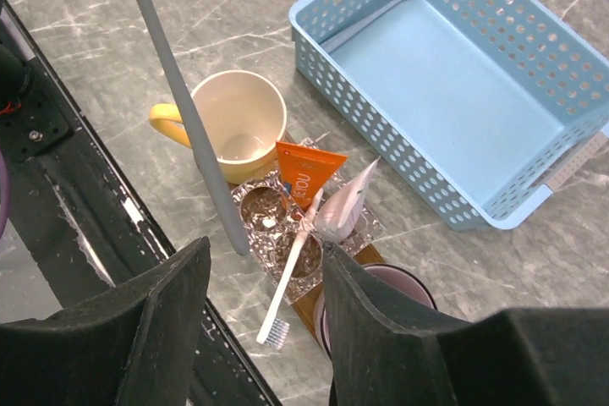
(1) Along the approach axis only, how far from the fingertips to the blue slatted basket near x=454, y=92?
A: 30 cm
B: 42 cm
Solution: A
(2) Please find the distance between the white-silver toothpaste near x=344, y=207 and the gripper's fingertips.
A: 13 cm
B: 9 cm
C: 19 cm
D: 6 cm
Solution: B
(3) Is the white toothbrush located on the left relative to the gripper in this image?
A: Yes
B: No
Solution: B
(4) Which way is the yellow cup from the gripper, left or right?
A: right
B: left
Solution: B
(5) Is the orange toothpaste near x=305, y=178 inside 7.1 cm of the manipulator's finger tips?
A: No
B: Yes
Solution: A
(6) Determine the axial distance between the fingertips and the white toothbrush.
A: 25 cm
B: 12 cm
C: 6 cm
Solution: C
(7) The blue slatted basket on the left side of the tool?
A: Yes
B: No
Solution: B
